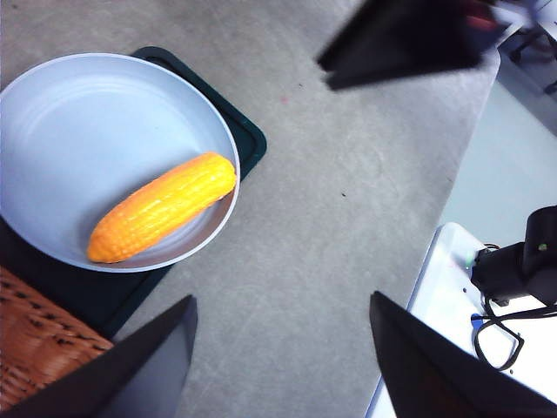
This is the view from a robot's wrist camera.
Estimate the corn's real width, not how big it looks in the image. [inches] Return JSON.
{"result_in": 1.7}
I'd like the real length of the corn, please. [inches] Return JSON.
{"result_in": 5.5}
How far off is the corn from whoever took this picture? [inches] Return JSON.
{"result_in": 12.9}
